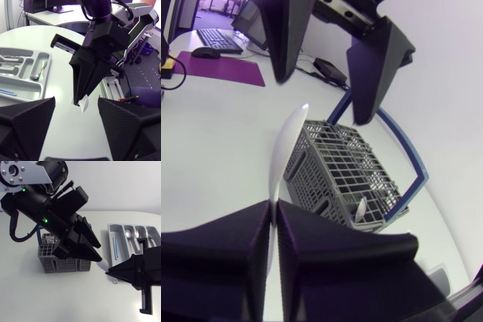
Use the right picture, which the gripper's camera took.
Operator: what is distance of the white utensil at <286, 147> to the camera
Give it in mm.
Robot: 98
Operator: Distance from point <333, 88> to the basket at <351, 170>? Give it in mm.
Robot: 798
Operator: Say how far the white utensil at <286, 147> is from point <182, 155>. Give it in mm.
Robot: 323
